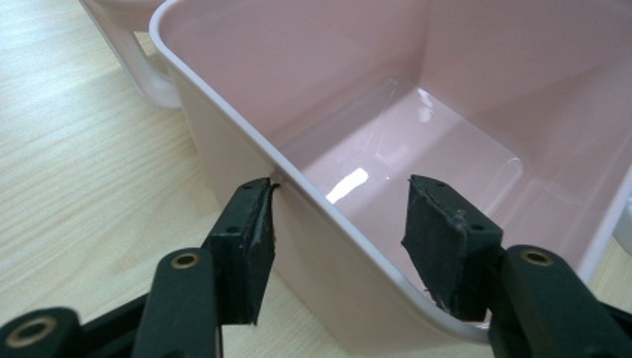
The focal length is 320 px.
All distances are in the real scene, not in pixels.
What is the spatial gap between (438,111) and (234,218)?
0.256 metres

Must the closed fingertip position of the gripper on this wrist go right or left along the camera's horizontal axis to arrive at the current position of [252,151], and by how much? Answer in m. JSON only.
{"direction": "left", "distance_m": 0.028}

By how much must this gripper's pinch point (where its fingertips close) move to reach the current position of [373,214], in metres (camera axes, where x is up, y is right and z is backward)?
(-0.017, 0.030, -0.111)

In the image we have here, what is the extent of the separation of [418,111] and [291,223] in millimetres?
218

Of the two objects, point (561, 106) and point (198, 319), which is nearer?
point (198, 319)

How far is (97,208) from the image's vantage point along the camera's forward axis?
8.17 inches

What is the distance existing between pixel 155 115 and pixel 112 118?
1.23 inches

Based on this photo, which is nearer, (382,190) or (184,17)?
(184,17)

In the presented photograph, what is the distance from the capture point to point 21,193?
0.208 m

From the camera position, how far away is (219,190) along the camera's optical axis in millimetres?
187

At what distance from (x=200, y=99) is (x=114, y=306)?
14.5 centimetres

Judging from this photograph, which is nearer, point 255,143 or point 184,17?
point 255,143

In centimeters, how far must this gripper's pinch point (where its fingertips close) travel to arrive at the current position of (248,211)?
4.4

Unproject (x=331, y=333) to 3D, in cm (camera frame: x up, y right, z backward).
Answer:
(-8.5, 0.9, -17.9)

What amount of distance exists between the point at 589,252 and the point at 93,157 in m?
0.271

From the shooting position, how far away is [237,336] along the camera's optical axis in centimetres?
17.6

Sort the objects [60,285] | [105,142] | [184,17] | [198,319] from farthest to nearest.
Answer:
[105,142]
[60,285]
[184,17]
[198,319]

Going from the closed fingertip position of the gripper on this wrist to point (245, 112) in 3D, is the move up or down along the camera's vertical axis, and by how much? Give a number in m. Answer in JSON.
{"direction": "up", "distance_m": 0.048}

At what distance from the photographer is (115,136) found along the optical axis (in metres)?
0.239

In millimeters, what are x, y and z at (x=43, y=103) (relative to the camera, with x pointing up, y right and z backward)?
(59, -210, -248)

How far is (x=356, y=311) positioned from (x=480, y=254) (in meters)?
0.047

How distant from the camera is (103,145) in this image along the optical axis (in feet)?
0.766

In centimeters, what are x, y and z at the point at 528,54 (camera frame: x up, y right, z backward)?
(8.6, 14.6, -22.1)

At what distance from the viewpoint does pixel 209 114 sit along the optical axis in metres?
0.104

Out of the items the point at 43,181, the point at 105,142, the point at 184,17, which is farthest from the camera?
the point at 105,142

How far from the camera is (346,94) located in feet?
0.886

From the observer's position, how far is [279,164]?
0.278ft
